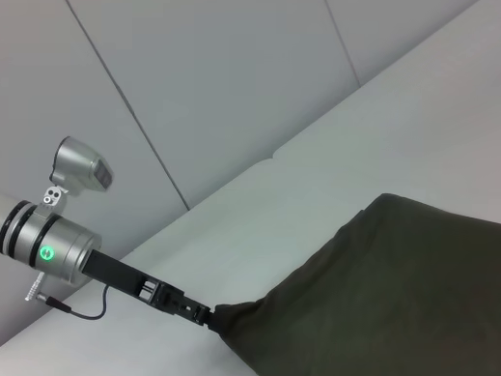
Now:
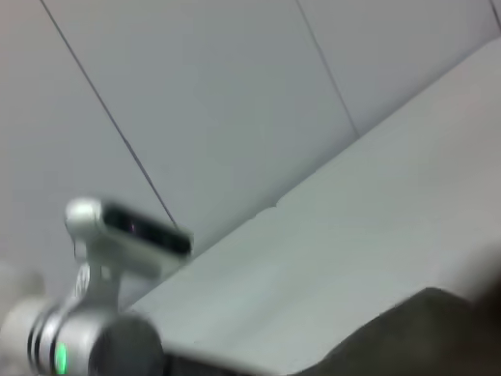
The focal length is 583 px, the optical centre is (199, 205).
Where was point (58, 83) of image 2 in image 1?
[46, 25]
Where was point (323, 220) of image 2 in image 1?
[320, 174]
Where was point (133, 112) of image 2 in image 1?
[126, 58]
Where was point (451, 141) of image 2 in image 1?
[455, 93]
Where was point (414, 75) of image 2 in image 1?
[419, 22]
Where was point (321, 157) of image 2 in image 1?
[320, 107]
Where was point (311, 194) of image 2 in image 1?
[308, 146]
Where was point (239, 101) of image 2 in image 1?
[237, 47]
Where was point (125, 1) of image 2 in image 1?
out of view
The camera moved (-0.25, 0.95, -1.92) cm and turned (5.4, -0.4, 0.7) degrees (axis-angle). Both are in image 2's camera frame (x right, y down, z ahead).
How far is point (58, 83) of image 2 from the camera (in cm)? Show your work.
Match in image 1: (46, 25)
Lens distortion: small
Without the rotation = (46, 25) rotated by (-5.4, 0.4, -0.7) degrees = (52, 86)
Parallax in x = 52 − 58 = -6 px, too small to triangulate
Depth ≈ 87.2 cm
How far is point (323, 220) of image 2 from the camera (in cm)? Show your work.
Match in image 1: (320, 174)
Lens distortion: small
Without the rotation = (320, 174) rotated by (-5.4, 0.4, -0.7) degrees = (324, 227)
Parallax in y = 227 − 220 = 7 px, too small to triangulate
Depth ≈ 84.8 cm
